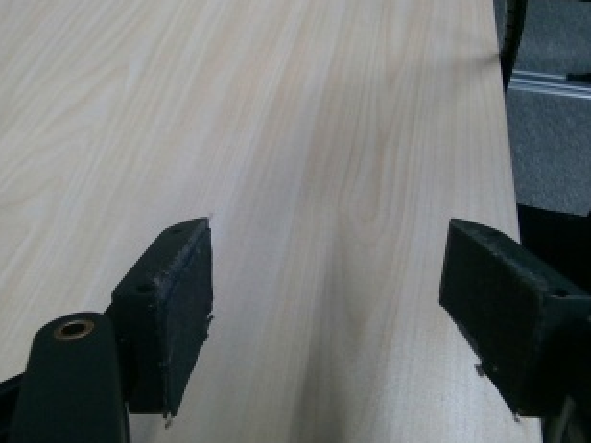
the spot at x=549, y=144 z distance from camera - 44.9 inches.
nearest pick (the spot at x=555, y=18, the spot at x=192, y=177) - The spot at x=192, y=177.
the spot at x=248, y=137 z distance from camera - 9.1 inches.
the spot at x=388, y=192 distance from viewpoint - 8.3 inches.
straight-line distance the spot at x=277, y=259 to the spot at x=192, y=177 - 2.6 inches.
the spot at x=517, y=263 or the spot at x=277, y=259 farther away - The spot at x=277, y=259.
